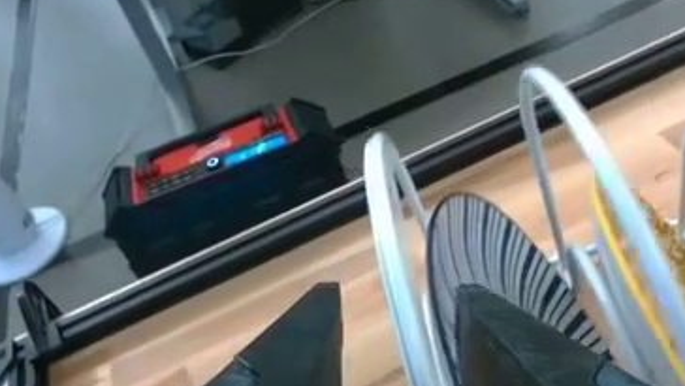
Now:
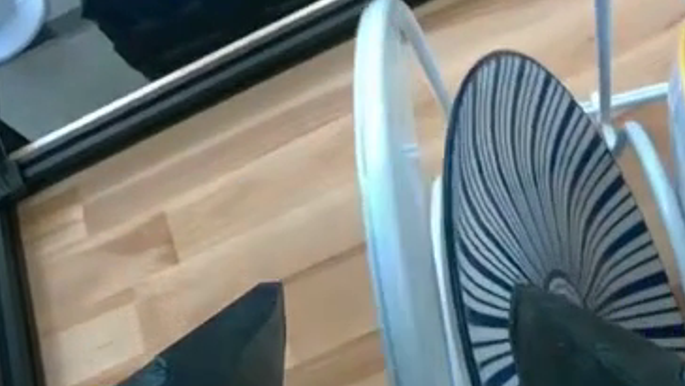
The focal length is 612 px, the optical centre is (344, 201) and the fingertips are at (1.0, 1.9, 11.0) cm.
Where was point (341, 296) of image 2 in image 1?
out of view
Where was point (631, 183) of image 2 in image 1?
[585, 303]
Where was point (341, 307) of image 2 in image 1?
out of view
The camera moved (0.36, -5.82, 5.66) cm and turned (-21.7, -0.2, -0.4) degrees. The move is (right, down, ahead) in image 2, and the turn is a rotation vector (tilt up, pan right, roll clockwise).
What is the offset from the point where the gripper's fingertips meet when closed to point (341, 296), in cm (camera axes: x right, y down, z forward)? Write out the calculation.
Match in image 1: out of view, so can't triangulate
Depth: about 34.4 cm
Right of the camera = (x - centre x) * depth / focal length = (341 - 344) * 34.4 / 612 = -0.2 cm
Down from the camera = (y - centre y) * depth / focal length = (296 - 201) * 34.4 / 612 = 5.3 cm
Offset = (right, down, depth) - fingertips = (-0.2, 5.3, 34.4) - (1.0, 1.9, 11.0) = (-1.2, 3.4, 23.4) cm
If I closed now, would that point be between the fingertips? no
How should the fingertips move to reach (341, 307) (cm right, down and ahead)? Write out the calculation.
Match in image 1: out of view, so can't triangulate
Depth: about 34.2 cm
Right of the camera = (x - centre x) * depth / focal length = (341 - 344) * 34.2 / 612 = -0.2 cm
Down from the camera = (y - centre y) * depth / focal length = (307 - 201) * 34.2 / 612 = 5.9 cm
Offset = (right, down, depth) - fingertips = (-0.2, 5.9, 34.2) - (1.0, 1.9, 11.0) = (-1.2, 4.0, 23.2) cm
If I closed now, would that point be between the fingertips? no
